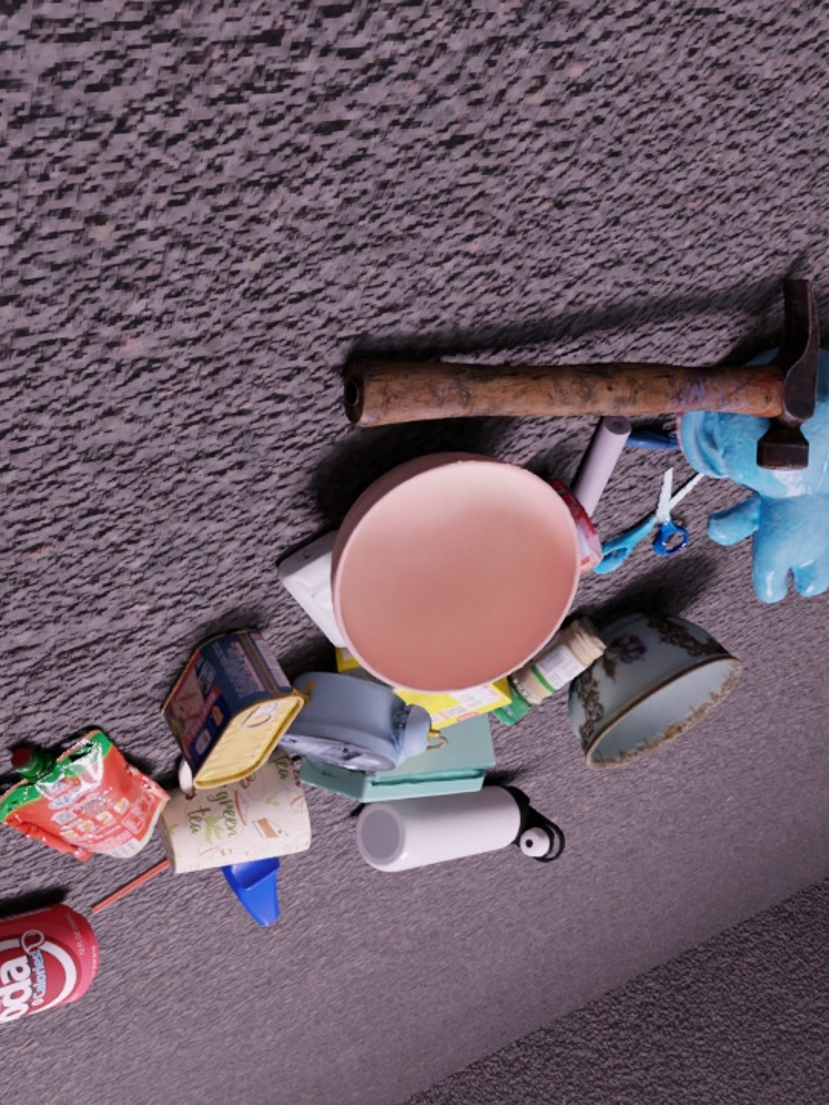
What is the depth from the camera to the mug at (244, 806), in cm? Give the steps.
Edge pixels: (164, 844), (306, 799)
Real size across the line of sight ≈ 10.9 cm
Apparent size = sqrt((306 - 164)^2 + (844 - 799)^2) = 149 px
Focal length ≈ 1410 px
Depth = focal length * real size / apparent size = 1410 * 10.9 / 149 = 103.1 cm
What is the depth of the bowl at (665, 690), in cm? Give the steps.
Edge pixels: (581, 751), (741, 662)
Real size across the line of sight ≈ 16.0 cm
Apparent size = sqrt((741 - 581)^2 + (751 - 662)^2) = 183 px
Depth = focal length * real size / apparent size = 1410 * 16.0 / 183 = 123.3 cm
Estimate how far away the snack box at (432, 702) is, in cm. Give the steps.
Edge pixels: (336, 669), (509, 702)
Real size across the line of sight ≈ 12.9 cm
Apparent size = sqrt((509 - 336)^2 + (702 - 669)^2) = 176 px
Depth = focal length * real size / apparent size = 1410 * 12.9 / 176 = 103.3 cm
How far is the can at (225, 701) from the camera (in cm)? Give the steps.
Edge pixels: (180, 784), (304, 699)
Real size across the line of sight ≈ 9.7 cm
Apparent size = sqrt((304 - 180)^2 + (784 - 699)^2) = 150 px
Depth = focal length * real size / apparent size = 1410 * 9.7 / 150 = 91.2 cm
